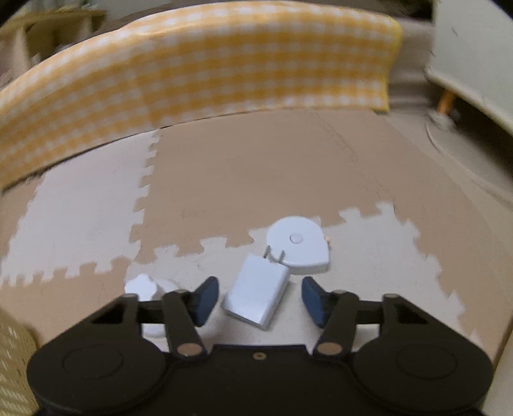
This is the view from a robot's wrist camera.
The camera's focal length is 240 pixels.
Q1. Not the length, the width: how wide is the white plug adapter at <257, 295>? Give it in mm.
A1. Maybe 35 mm.

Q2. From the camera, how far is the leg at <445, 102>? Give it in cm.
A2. 40.0 cm or so.

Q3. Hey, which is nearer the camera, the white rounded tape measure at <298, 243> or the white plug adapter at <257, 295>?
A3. The nearer one is the white plug adapter.

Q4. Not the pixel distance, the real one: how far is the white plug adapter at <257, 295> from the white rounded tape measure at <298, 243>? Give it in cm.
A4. The distance is about 5.9 cm.

